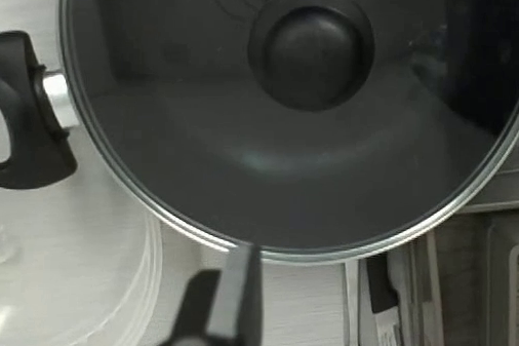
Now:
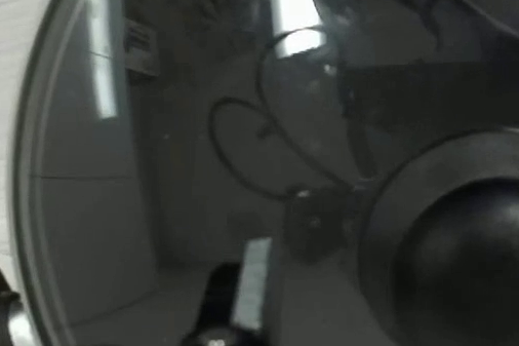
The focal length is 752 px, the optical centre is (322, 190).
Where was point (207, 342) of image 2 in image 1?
on the gripper
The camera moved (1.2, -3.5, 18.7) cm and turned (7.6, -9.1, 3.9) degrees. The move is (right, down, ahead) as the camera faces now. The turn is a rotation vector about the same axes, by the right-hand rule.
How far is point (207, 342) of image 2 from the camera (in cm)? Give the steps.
Same point in image 1: it moves with the camera, so can't triangulate
Depth by eye ~ 11.8 cm
